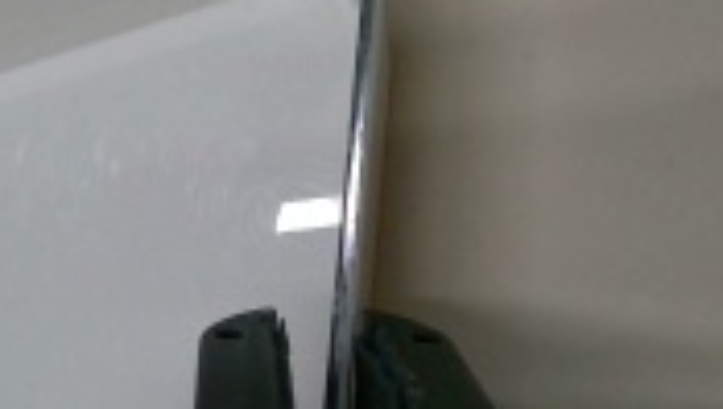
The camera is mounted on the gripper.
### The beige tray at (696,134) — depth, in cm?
11.2 cm

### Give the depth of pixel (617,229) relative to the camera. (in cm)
11.2 cm

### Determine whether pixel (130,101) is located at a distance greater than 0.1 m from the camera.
Yes

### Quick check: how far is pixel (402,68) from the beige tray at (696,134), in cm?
4.2 cm

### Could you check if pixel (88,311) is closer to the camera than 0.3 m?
Yes

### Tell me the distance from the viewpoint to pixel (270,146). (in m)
0.132 m

